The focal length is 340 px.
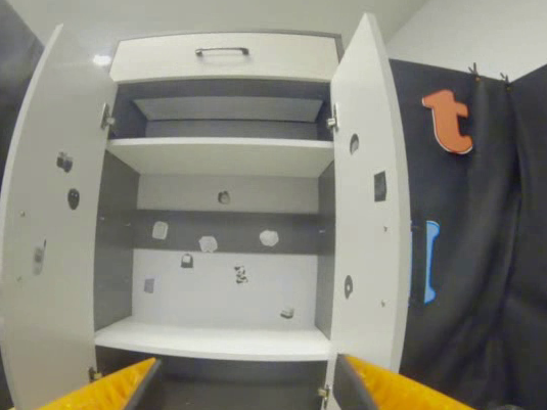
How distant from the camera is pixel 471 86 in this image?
1141 millimetres

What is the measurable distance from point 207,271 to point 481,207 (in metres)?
0.973

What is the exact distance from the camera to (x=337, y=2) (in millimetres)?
1970

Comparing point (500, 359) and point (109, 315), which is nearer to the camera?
point (109, 315)

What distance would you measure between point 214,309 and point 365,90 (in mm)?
699

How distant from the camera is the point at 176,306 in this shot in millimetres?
810

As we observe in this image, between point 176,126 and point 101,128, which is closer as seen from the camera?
point 101,128

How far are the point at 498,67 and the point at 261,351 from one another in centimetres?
174.6

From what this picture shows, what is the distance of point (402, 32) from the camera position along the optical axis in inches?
86.58

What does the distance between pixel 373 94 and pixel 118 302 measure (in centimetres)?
72.8

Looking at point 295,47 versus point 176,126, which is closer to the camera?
point 295,47

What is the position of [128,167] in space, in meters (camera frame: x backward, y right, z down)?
(-0.768, -0.366, -0.114)

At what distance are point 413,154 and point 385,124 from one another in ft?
2.496

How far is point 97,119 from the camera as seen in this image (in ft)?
1.825

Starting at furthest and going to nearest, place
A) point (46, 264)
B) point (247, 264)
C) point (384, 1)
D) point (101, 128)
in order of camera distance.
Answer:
1. point (384, 1)
2. point (247, 264)
3. point (101, 128)
4. point (46, 264)

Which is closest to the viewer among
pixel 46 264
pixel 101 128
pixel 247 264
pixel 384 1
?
pixel 46 264

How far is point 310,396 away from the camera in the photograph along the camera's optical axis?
27.50 inches

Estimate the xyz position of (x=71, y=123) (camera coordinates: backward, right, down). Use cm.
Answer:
(-46.2, -33.7, -16.4)

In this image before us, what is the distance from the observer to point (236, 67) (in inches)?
25.25

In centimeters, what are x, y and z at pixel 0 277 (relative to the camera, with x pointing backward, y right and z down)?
(-28.8, -33.2, 9.5)

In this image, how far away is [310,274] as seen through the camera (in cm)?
86.9

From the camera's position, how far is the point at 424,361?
35.94 inches

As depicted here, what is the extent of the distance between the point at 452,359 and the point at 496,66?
1.531 metres
